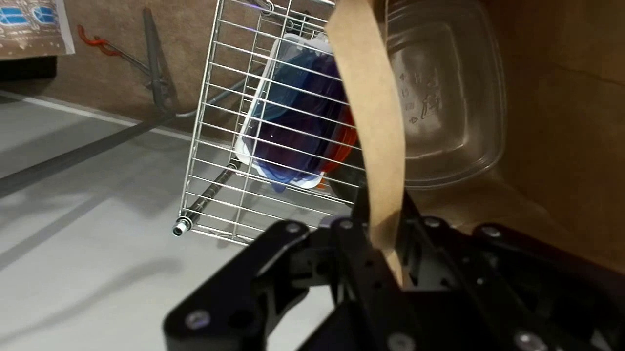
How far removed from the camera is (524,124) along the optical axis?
0.820ft

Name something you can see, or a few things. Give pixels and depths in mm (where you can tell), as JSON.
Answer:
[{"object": "handle", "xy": [381, 116], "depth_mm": 128}, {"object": "wire shelf", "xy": [201, 116]}]

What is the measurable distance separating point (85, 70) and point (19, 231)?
104.0 centimetres

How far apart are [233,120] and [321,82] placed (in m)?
0.940

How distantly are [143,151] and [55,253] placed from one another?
0.641m

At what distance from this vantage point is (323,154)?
28.49 inches

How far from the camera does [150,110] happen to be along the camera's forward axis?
1546 millimetres

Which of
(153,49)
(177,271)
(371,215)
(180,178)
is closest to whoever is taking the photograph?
(371,215)

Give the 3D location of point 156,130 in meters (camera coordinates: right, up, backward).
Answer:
(-0.660, 0.191, -1.498)

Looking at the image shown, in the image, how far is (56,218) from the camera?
2.522 ft

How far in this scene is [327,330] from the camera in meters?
0.084

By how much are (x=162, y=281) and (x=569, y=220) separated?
647 millimetres

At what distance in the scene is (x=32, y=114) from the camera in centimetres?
134.9

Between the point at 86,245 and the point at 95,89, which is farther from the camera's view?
the point at 95,89

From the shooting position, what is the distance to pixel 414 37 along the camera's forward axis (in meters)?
0.271

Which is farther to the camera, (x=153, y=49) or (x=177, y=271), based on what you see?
(x=153, y=49)

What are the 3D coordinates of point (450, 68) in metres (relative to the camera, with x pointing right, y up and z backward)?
(0.105, 0.083, -0.276)

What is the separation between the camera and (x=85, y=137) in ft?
4.141
